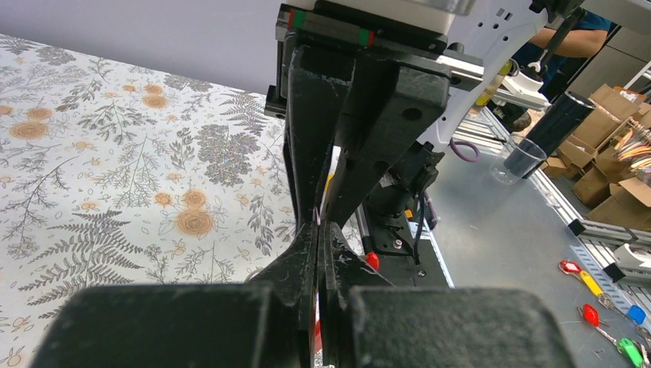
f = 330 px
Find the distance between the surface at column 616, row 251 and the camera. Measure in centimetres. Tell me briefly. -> It's roughly 70.0 centimeters from the lens.
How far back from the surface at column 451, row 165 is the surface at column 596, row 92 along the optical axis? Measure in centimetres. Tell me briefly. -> Approximately 248.2 centimeters.
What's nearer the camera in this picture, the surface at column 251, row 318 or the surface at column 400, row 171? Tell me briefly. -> The surface at column 251, row 318, by the look of it.
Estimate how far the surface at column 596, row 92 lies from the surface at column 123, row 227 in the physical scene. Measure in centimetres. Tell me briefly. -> Just about 418.3 centimeters.
